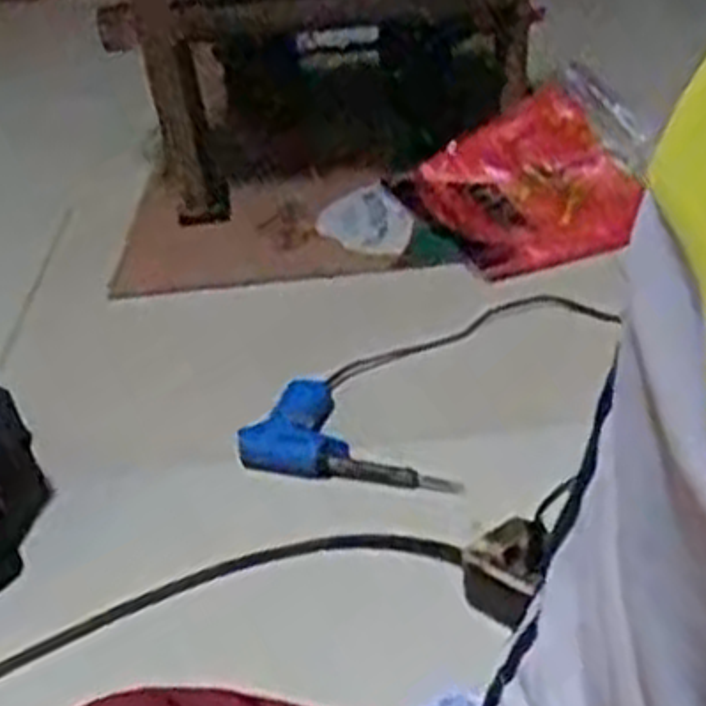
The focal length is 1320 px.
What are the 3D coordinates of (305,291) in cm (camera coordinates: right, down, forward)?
(-4.6, -6.0, 128.9)

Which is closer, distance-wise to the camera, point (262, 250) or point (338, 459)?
point (338, 459)

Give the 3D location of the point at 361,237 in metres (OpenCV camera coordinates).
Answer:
(0.009, -0.120, 1.380)

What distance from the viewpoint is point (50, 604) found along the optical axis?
0.913 metres

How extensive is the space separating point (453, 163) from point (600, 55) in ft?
0.633

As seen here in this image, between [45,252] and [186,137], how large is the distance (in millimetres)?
188

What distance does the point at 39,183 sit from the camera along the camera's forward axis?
126.4cm

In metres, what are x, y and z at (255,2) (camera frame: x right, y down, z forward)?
(-0.100, -0.360, 1.359)

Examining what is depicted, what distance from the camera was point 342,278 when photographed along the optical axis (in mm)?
1317

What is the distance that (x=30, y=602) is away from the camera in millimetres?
919

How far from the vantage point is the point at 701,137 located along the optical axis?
0.247 m

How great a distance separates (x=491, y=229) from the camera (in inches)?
50.96

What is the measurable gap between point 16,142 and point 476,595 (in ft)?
1.955

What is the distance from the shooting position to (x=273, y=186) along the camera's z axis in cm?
144.7

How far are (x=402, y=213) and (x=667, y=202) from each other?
1152 mm

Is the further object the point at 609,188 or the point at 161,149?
the point at 161,149

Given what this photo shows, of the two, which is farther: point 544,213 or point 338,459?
point 544,213

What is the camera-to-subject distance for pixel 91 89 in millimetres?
1224

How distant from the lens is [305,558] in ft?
2.967

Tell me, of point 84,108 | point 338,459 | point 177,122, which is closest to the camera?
point 338,459

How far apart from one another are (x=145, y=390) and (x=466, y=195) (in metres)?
0.394

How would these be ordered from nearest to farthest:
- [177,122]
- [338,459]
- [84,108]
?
[338,459] → [84,108] → [177,122]

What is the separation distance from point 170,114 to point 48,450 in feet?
1.156
